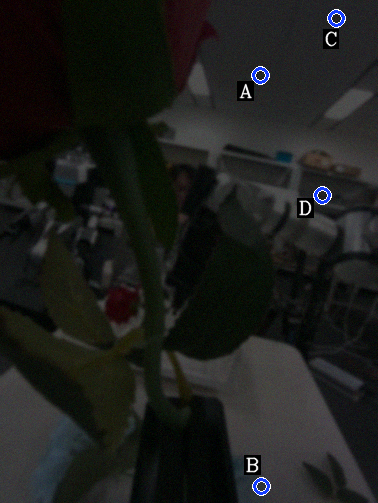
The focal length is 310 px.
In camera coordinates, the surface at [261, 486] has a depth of 0.4 m.
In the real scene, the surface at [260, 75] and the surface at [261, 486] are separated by 4.3 m, point to point.
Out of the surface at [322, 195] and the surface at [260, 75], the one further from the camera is the surface at [322, 195].
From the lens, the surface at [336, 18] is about 2.6 m away.
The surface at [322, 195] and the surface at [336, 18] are 2.9 m apart.
